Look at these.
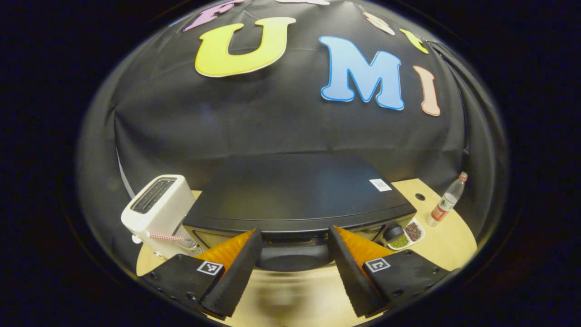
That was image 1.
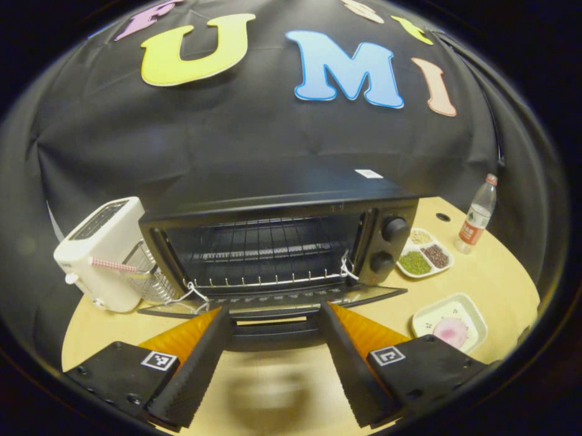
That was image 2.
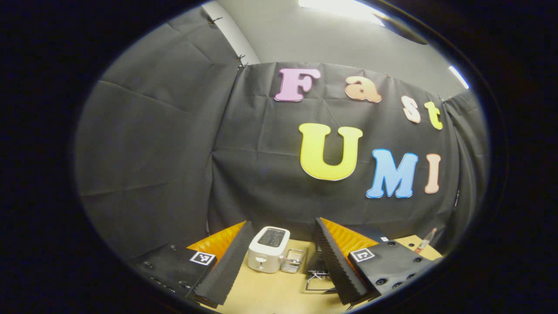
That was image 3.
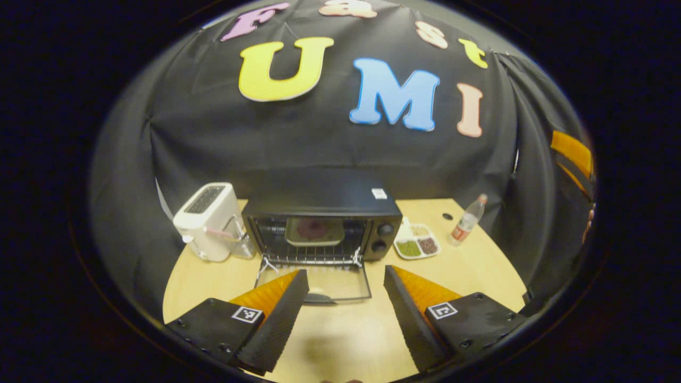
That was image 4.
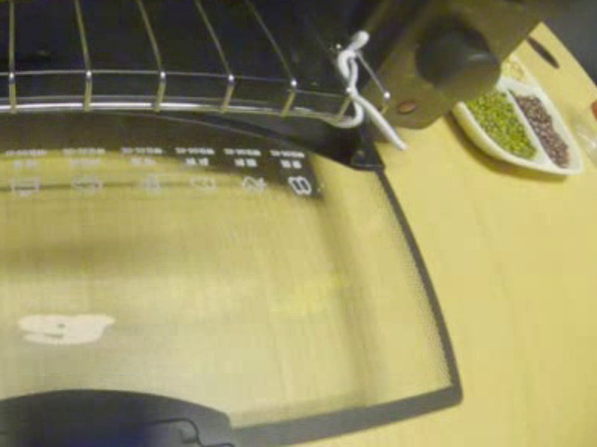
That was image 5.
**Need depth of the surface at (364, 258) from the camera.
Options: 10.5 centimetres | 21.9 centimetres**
21.9 centimetres

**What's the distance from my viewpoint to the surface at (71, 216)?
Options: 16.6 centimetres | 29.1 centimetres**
16.6 centimetres

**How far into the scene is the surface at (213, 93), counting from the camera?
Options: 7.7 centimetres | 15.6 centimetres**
15.6 centimetres

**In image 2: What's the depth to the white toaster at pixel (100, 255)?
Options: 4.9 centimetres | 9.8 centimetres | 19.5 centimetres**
19.5 centimetres

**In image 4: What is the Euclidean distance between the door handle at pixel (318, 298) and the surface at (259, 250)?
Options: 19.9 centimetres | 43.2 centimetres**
19.9 centimetres

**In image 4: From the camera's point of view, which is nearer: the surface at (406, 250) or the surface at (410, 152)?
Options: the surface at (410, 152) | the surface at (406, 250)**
the surface at (406, 250)

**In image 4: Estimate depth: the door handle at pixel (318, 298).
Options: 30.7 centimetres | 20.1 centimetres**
30.7 centimetres

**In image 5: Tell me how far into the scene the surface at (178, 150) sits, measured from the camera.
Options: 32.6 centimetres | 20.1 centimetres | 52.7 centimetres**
20.1 centimetres

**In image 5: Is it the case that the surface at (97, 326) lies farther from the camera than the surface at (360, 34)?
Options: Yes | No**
No

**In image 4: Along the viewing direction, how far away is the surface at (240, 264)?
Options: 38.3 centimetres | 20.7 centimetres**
38.3 centimetres

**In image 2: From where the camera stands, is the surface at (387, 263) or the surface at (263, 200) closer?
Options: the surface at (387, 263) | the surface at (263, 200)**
the surface at (263, 200)

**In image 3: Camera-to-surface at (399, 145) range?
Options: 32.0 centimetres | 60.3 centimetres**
60.3 centimetres

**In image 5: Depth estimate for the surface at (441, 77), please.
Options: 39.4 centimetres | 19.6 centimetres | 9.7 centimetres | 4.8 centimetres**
19.6 centimetres

